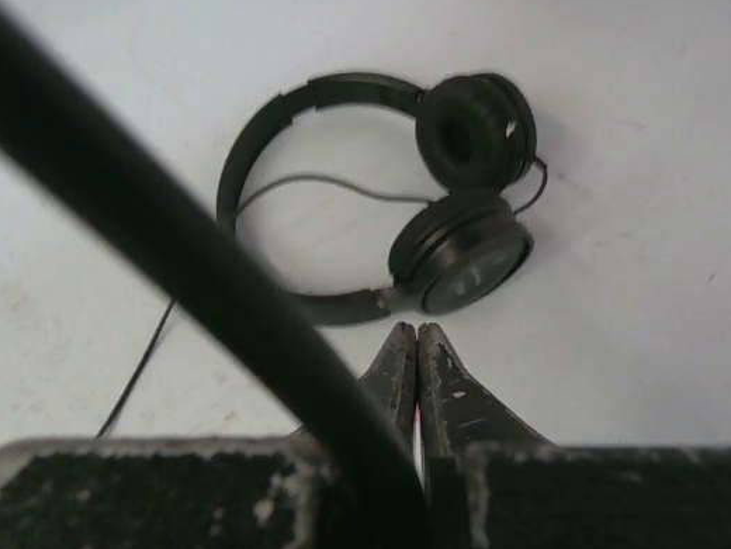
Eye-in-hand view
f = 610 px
Q: Report the depth value at the point at (x=671, y=175). (in centimetres) A rough figure will do.
A: 36 centimetres
Q: The point at (x=702, y=7) vs the point at (x=194, y=507), which is nearer the lens?
A: the point at (x=194, y=507)
Q: What is the direct line distance between the point at (x=194, y=507) and the point at (x=671, y=175)? (in centimetres) A rough figure will do.
A: 39 centimetres
Q: distance camera the point at (x=404, y=344)
(in centimetres) A rough figure will do.
A: 13 centimetres
Q: What is the Euclidean distance between the point at (x=543, y=16) and the point at (x=461, y=217)? (in centimetres) A rough figure will do.
A: 25 centimetres
Q: The point at (x=214, y=37) — depth? (in centimetres) A rough figure will do.
A: 44 centimetres
